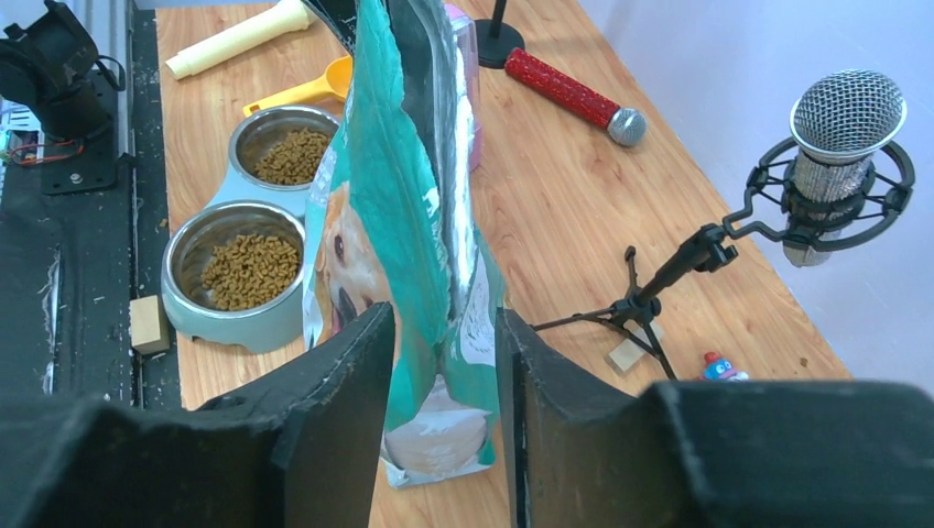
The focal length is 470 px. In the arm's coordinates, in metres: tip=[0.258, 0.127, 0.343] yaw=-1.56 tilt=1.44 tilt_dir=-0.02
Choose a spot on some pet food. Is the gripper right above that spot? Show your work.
Pet food: pixel (251, 270)
Spot straight below the gripper: (443, 318)
Error right in the image ≈ -0.152 m
Error up in the image ≈ 0.183 m
Image right, in the arm's axes = (cos(yaw), sin(yaw)) = (cos(-1.56), sin(-1.56)) = (0.011, -1.000)
Image up, in the arm's axes = (-sin(yaw), cos(yaw)) = (1.000, 0.011)
Move = error right × image right + error up × image up = -0.152 × (0.011, -1.000) + 0.183 × (1.000, 0.011) = (0.181, 0.154) m
Goal = tip + move = (0.258, 0.127) + (0.181, 0.154) = (0.439, 0.281) m
Distance to move = √(0.181² + 0.154²) = 0.238 m
Lined up (within 0.02 m)? 0.238 ≥ 0.02, so no
